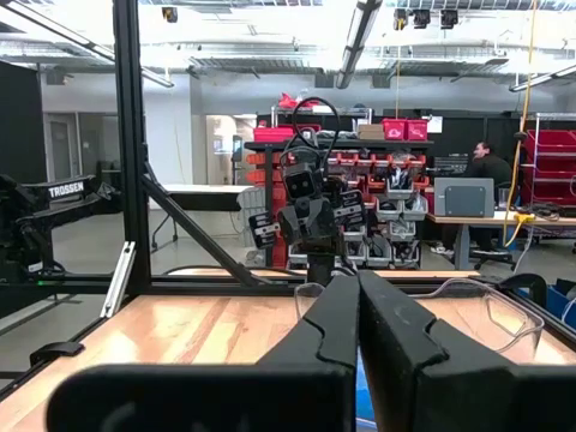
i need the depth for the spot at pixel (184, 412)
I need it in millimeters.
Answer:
36
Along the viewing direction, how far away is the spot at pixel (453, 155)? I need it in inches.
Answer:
136.5
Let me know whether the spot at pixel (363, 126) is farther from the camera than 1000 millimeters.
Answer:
Yes
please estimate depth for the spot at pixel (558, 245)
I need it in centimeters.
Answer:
359.5
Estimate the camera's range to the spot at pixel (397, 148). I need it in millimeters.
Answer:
2068
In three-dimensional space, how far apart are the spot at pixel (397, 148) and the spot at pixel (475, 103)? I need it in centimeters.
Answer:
278.4
